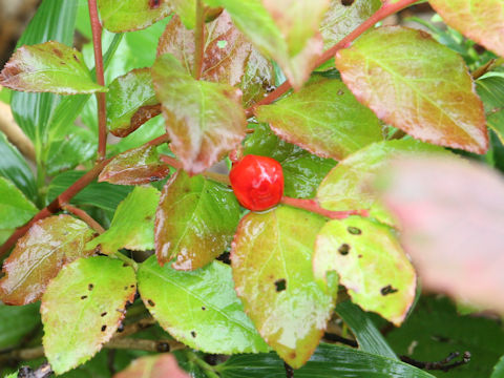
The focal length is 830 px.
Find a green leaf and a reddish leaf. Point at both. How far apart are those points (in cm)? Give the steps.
Green leaf: at (281, 279), depth ≈ 12.6 cm
Reddish leaf: at (416, 87), depth ≈ 12.6 cm
Gap in the image plane ≈ 3.6 cm
Depth gap = 12.6 − 12.6 = 0.0 cm
Distance = √(gap in the image plane² + depth gap²) = √(3.6² + 0.0²) = 3.6 cm
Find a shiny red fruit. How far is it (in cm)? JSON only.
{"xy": [257, 182], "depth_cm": 12.9}
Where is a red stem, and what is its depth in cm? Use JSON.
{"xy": [319, 210], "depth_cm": 12.7}
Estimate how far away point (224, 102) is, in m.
0.122
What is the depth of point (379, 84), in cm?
12.6
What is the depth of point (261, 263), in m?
0.127
